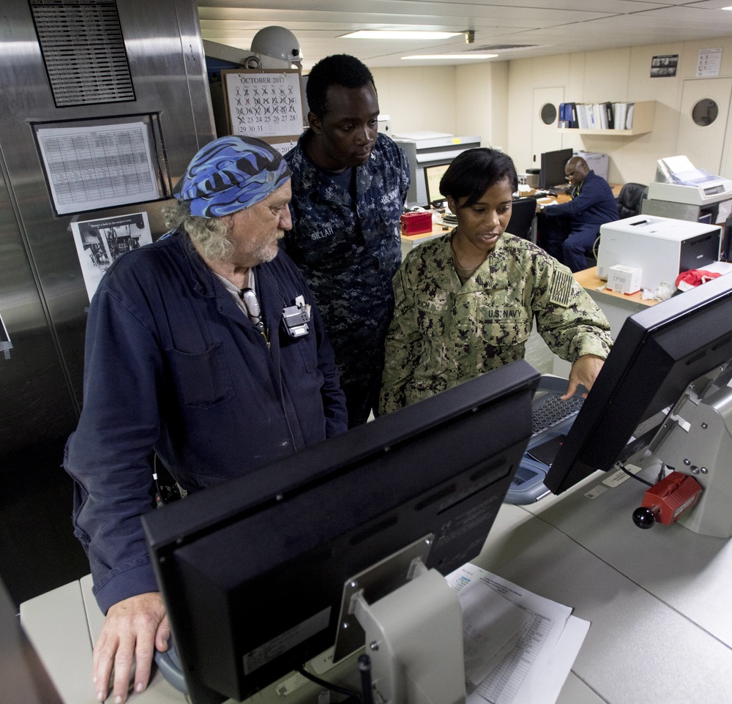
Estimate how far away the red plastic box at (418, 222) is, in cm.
429.7
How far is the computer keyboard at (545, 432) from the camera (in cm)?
142.7
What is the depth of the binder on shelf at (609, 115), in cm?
587.1
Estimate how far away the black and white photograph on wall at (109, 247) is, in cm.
178.2
